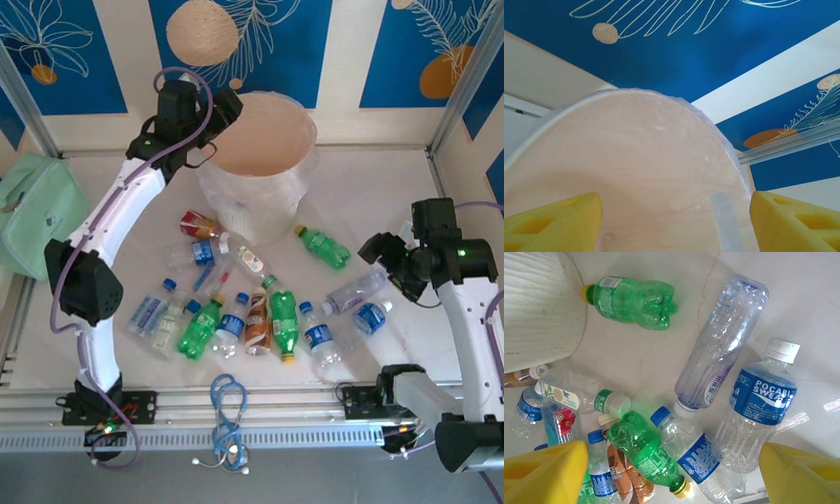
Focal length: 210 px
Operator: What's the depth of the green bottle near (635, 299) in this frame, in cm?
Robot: about 25.3 cm
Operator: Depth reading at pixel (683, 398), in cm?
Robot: about 27.4 cm
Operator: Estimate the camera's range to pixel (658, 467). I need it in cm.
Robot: about 30.3 cm
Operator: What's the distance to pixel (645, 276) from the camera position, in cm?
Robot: about 30.4 cm
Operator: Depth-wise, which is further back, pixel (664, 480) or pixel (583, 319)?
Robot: pixel (583, 319)
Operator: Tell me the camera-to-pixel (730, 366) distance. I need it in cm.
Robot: about 25.3 cm
